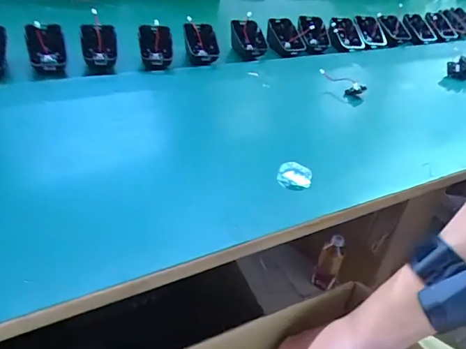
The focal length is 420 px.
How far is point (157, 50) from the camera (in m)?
0.539
